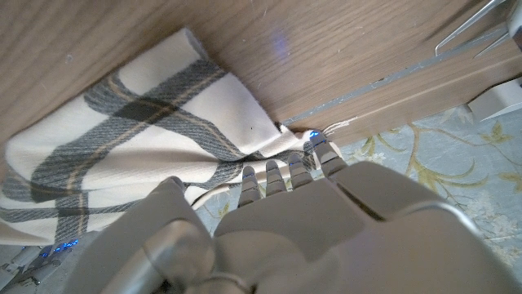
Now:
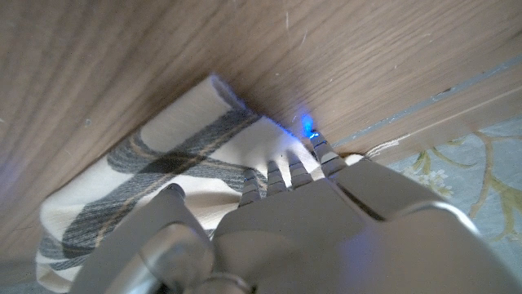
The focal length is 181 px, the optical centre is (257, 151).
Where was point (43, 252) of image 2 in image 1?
[8, 194]
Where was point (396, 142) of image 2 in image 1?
[347, 123]
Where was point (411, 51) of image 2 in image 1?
[350, 39]
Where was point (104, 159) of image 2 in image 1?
[81, 97]
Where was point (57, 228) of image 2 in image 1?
[25, 167]
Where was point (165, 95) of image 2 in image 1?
[146, 42]
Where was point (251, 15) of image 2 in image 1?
out of view
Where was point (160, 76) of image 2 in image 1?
[142, 23]
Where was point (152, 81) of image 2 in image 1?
[135, 27]
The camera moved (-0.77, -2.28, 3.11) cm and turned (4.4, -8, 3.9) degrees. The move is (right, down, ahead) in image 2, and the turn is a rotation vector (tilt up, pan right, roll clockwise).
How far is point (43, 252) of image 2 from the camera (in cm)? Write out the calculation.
Match in image 1: (8, 194)
Lens distortion: small, but non-square pixels can throw off triangulation
Estimated depth ≈ 19.4 cm
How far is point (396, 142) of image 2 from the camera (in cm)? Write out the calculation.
Match in image 1: (347, 123)
Lens distortion: small
Without the rotation = (347, 123) rotated by (-4.4, 8, -3.9) degrees = (378, 128)
Disparity in x = 378 − 396 = -18 px
Pixels from centre = 378 − 257 = 121 px
Depth = (focal length × move right − pixels from centre × move ahead) / disparity = (181 × (-0.77) − 121 × 3.11) / (-18) = (-139.37 − 376.31) / (-18) = -515.68 / (-18) = 28.6 cm
